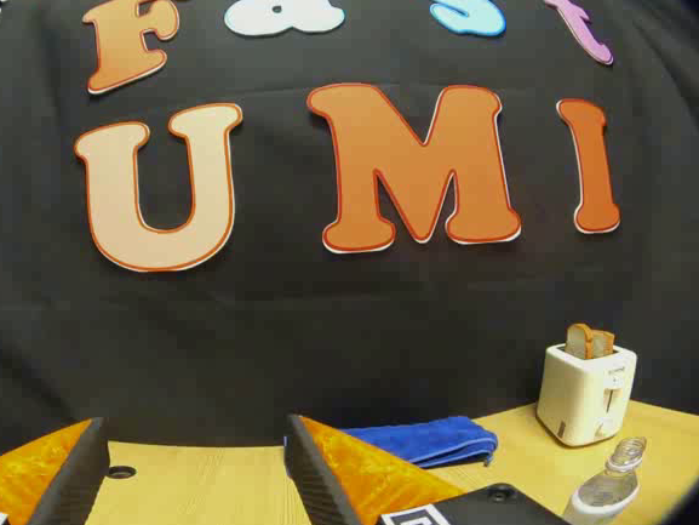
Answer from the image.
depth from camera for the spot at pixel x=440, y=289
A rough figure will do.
69 cm
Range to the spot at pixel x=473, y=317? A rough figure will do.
69 cm
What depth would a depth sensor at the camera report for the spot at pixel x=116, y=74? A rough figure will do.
57 cm
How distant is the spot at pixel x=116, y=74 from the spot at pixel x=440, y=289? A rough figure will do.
76 cm
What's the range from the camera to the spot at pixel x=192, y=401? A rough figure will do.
62 cm
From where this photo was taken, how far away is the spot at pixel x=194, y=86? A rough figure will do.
61 cm
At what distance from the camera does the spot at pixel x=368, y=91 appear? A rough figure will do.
65 cm
